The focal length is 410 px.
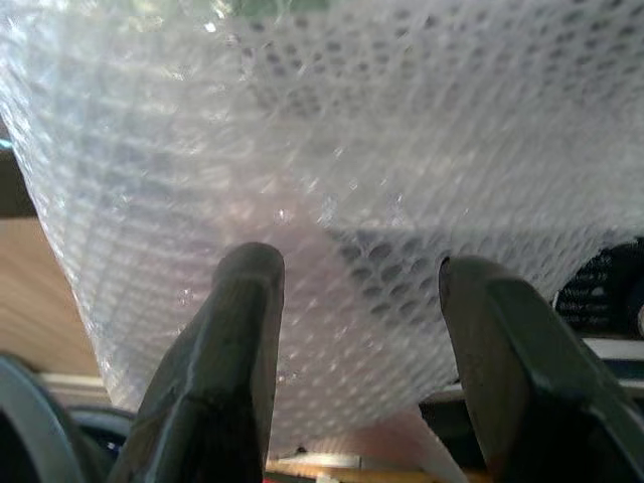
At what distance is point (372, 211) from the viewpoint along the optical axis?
121 mm

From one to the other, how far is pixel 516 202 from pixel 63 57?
0.134 metres

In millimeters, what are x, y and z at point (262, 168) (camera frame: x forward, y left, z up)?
(109, 17, 19)

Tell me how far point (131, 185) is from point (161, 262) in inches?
1.18

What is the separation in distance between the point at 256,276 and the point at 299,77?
0.050 meters

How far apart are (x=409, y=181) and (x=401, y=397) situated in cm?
11.1

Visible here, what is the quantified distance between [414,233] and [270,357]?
0.245 feet

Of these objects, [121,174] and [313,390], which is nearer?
[121,174]

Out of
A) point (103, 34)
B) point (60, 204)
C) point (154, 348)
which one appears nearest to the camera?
point (103, 34)

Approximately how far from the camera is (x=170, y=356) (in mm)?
64

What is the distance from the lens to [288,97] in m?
0.100

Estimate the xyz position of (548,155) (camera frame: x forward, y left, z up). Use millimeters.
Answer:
(129, -70, 26)

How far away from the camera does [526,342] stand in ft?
0.205

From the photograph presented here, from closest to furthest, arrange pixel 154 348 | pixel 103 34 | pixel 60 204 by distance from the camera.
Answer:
pixel 103 34, pixel 60 204, pixel 154 348

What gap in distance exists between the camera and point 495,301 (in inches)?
2.79

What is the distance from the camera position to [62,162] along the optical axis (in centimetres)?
11.4

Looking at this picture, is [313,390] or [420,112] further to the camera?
[313,390]

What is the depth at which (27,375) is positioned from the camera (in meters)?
0.122

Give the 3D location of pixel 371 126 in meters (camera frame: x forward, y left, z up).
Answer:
(0.107, -0.012, 0.029)

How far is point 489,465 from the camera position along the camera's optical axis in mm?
74

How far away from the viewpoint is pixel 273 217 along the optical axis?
116 mm

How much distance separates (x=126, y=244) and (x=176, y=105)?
0.178 ft
